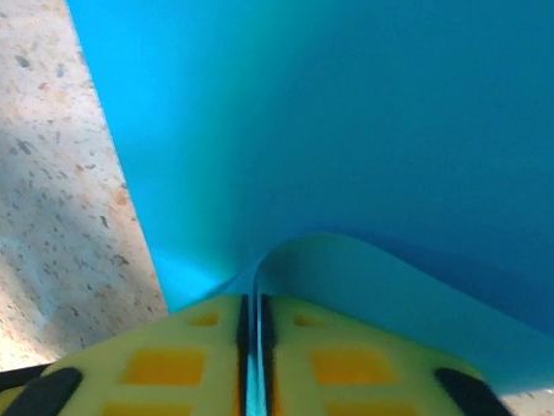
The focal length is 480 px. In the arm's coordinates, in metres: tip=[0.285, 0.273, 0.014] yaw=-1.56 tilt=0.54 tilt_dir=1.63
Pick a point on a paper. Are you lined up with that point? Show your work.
Paper: pixel (369, 60)
Spot straight below the gripper: (270, 297)
Gap right in the picture: about 0.016 m
Gap up in the picture: about 0.053 m
Picture right, in the arm's axes = (cos(yaw), sin(yaw)) = (cos(-1.56), sin(-1.56)) = (0.011, -1.000)
Picture up, in the arm's axes = (-sin(yaw), cos(yaw)) = (1.000, 0.011)
Move = gap right * picture right + gap up * picture up = 0.016 * (0.011, -1.000) + 0.053 * (1.000, 0.011) = (0.053, -0.015) m
Goal = tip + move = (0.285, 0.273) + (0.053, -0.015) = (0.338, 0.258) m
Distance to move = sqrt(0.053^2 + (-0.015)^2) = 0.055 m
Lined up (within 0.02 m)? 0.055 >= 0.02, so no
